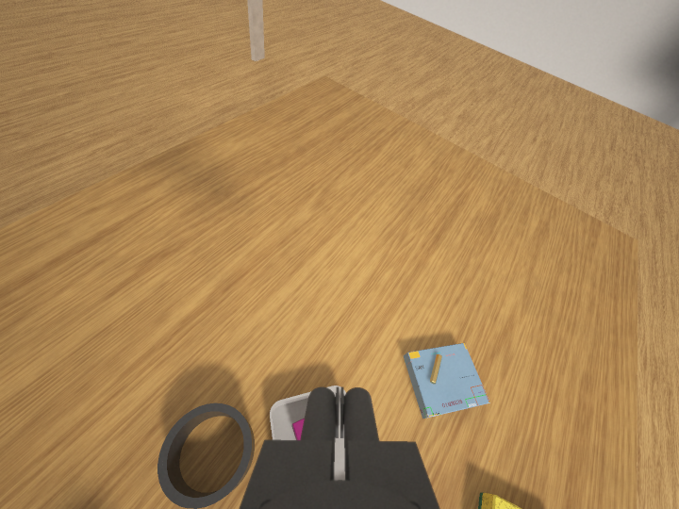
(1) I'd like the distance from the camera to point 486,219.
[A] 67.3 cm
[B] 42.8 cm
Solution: [A] 67.3 cm
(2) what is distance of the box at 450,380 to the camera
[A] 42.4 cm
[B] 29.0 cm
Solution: [A] 42.4 cm
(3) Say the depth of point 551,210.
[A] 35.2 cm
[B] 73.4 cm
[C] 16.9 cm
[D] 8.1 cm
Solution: [B] 73.4 cm
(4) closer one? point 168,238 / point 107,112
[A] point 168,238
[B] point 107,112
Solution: [A] point 168,238
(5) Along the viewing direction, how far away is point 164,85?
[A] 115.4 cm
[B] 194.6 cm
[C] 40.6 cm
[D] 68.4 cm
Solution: [B] 194.6 cm
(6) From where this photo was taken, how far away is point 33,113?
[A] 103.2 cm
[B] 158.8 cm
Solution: [B] 158.8 cm
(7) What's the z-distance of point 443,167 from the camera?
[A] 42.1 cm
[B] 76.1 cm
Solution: [B] 76.1 cm
